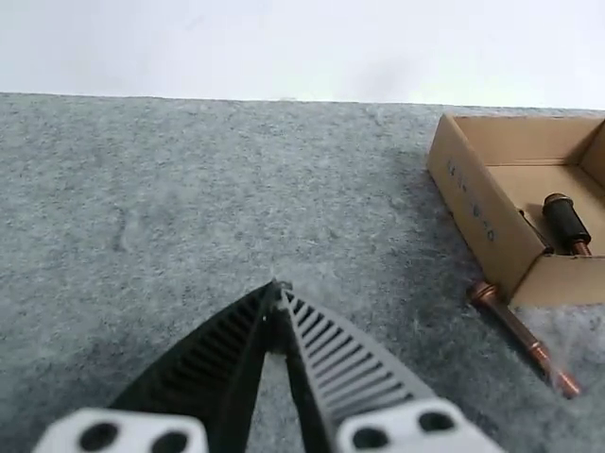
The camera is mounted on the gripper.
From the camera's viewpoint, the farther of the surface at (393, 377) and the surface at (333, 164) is the surface at (333, 164).
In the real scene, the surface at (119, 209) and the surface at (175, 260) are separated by 7.1 cm, point to point.
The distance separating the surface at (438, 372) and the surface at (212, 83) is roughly 35.2 cm.
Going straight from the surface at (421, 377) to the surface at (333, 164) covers 20.3 cm.
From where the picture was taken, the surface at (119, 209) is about 31.3 cm away.
